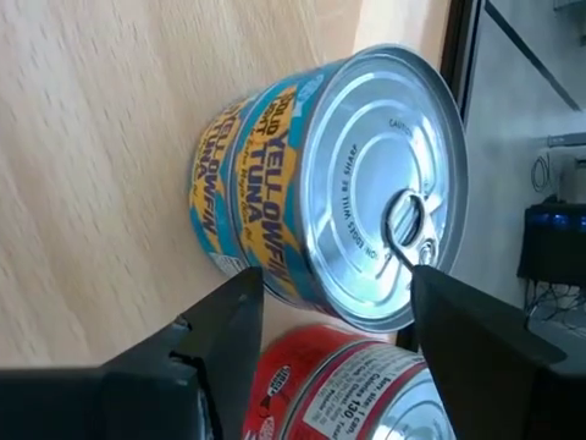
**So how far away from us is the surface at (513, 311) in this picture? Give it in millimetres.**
77 millimetres

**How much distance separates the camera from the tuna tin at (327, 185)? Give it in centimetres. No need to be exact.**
11 centimetres

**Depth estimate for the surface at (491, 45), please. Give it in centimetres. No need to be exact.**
218 centimetres

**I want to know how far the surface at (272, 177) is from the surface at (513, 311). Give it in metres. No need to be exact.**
0.07 metres

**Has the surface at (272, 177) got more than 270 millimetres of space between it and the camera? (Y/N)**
N

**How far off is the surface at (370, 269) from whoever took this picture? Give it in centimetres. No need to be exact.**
13 centimetres

